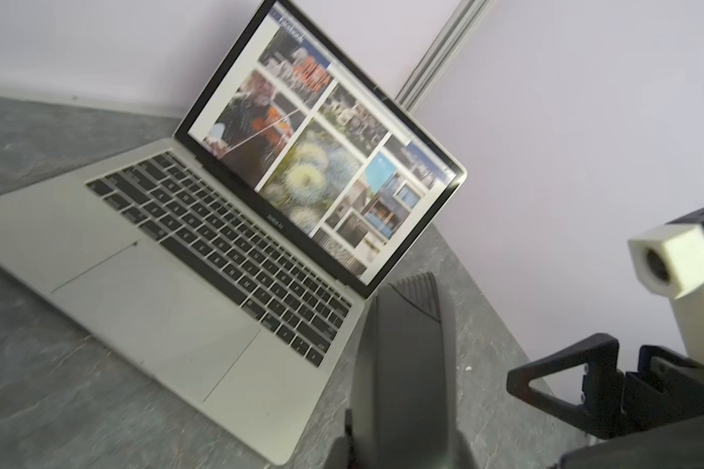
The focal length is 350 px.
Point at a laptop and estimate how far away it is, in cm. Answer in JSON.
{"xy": [217, 246], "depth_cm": 37.9}
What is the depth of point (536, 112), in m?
0.653
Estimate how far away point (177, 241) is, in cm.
35.5
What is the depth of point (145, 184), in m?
0.371
